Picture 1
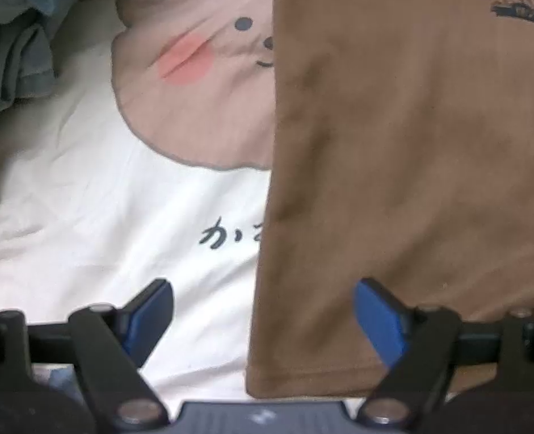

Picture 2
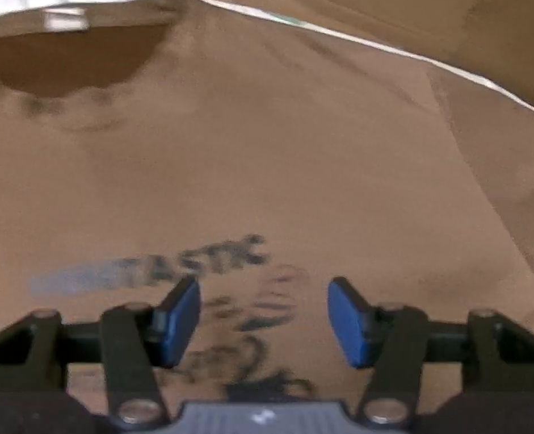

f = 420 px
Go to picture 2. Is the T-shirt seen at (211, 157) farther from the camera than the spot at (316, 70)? no
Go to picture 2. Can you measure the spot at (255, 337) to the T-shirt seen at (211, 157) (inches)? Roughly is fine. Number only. 4
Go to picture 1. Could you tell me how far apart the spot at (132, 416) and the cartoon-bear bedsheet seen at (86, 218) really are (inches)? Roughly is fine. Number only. 9
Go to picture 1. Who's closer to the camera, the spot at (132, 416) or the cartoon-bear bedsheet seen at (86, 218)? spot at (132, 416)
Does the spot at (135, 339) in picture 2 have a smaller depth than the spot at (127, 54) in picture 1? yes
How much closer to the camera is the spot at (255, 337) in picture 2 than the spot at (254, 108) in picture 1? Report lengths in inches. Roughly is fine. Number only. 2
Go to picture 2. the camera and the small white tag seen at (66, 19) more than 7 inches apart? yes
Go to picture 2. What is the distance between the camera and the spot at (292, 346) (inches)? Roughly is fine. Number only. 8
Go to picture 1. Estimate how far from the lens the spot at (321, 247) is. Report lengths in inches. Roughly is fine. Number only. 9
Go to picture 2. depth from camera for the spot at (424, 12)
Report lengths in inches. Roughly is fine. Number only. 12
